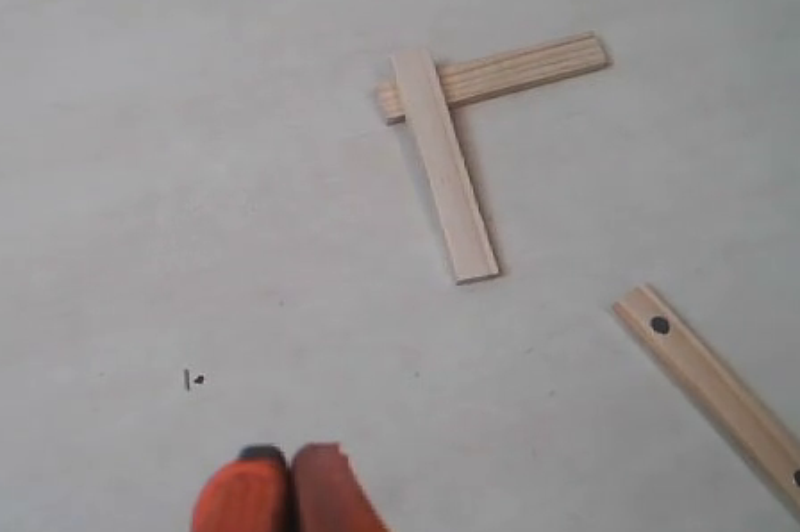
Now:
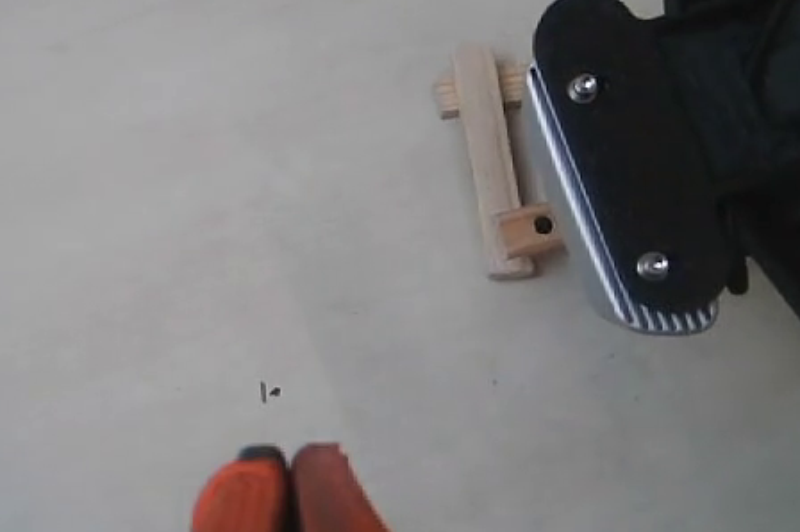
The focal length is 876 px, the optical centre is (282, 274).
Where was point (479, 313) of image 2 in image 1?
[404, 307]
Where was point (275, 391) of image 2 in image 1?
[199, 379]
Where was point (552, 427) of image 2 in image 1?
[469, 420]
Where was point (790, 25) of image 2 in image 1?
moved
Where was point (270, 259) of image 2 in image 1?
[200, 247]
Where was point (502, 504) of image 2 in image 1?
[418, 494]
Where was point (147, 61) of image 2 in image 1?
[81, 40]
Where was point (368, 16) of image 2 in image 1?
[307, 8]
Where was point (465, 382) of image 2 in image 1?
[387, 375]
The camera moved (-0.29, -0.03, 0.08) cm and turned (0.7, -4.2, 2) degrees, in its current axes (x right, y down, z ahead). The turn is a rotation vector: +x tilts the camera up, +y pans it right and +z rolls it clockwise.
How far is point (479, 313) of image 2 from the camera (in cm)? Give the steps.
Match in image 1: (404, 307)
Lens distortion: small
Corrected for the turn = (404, 307) rotated by (-0.7, 4.2, -2) degrees = (472, 313)
Parallax in x = 472 − 479 = -7 px, too small to triangulate
Estimated depth ≈ 36.1 cm
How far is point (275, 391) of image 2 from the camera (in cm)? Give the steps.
Match in image 1: (199, 379)
Lens distortion: small
Corrected for the turn = (199, 379) rotated by (-0.7, 4.2, -2) degrees = (267, 391)
Parallax in x = 267 − 275 = -8 px, too small to triangulate
Estimated depth ≈ 34.9 cm
